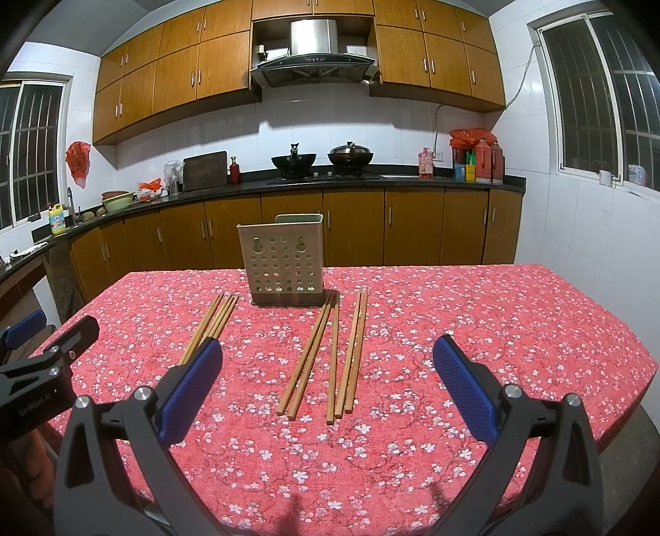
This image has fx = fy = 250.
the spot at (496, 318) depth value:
35 centimeters
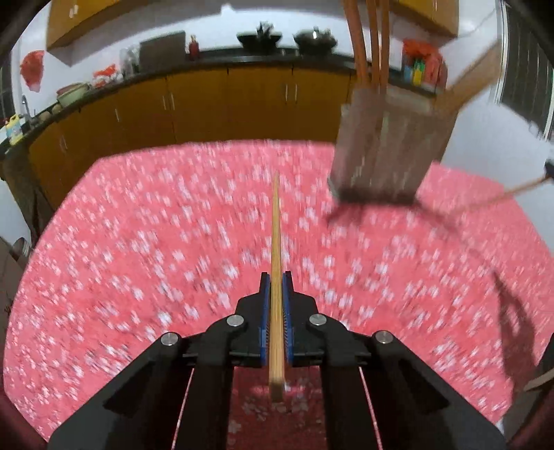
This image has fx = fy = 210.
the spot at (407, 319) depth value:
15 centimeters
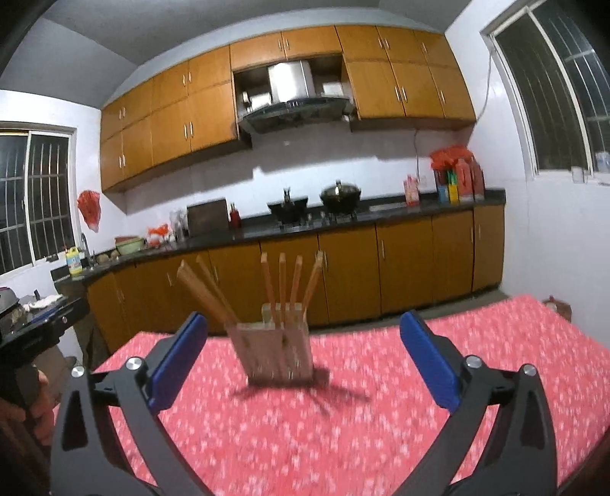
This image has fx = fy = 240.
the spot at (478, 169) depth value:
151 centimeters
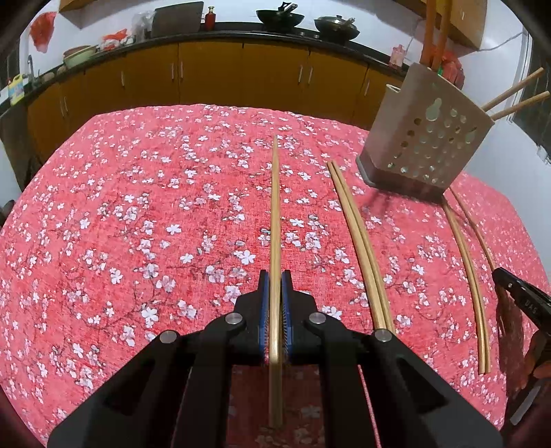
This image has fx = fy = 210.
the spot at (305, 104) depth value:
117 centimeters
